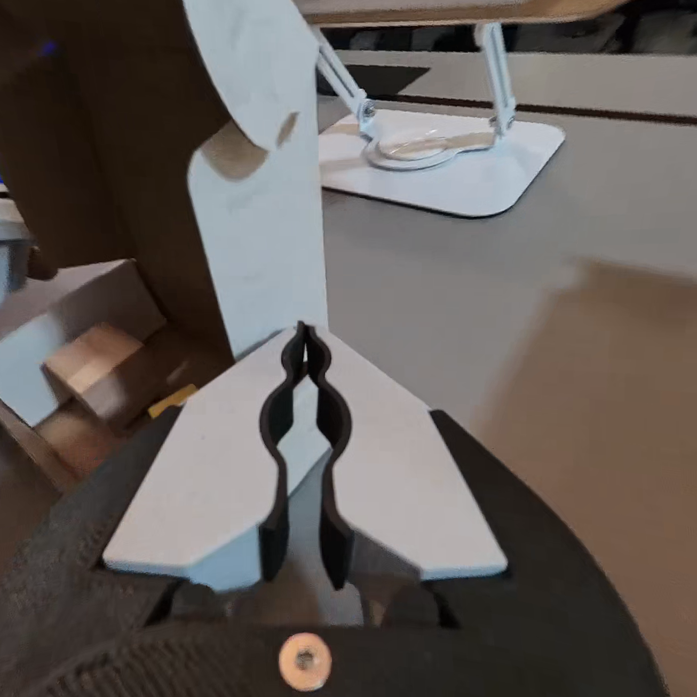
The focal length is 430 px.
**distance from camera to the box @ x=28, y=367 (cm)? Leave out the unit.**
21

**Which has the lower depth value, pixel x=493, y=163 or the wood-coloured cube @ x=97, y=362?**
wood-coloured cube @ x=97, y=362

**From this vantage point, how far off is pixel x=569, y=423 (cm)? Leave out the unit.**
21

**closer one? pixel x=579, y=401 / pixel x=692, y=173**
pixel x=579, y=401

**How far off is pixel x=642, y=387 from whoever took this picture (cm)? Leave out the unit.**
22

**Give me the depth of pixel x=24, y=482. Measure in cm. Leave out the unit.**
20

